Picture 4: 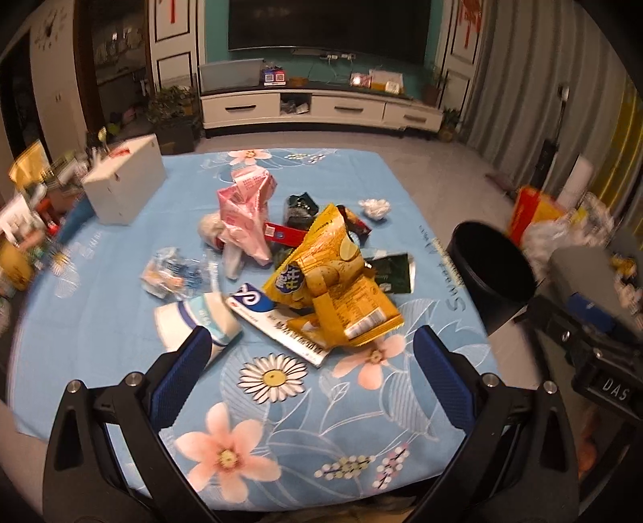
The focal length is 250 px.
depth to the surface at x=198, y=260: 34.6 cm
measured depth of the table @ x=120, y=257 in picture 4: 33.6 cm
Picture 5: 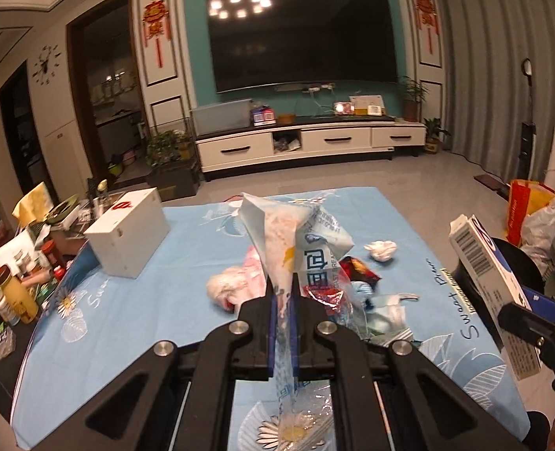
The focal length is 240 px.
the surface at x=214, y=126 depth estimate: 179.6 cm
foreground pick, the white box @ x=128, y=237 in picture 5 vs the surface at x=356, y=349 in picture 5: the surface at x=356, y=349 in picture 5
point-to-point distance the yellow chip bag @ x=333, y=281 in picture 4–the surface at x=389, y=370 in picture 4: 13.7 cm
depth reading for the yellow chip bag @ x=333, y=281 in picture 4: 21.6 cm
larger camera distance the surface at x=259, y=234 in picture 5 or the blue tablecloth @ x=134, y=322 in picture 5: the blue tablecloth @ x=134, y=322 in picture 5
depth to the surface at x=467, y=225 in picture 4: 45.2 cm
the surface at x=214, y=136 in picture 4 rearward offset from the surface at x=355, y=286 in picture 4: 146.2 cm
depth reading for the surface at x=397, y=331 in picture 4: 28.9 cm
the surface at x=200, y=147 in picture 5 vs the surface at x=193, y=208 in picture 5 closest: the surface at x=193, y=208 in picture 5
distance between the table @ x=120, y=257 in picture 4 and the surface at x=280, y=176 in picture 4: 36.2 cm
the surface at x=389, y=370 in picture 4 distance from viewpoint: 25.6 cm
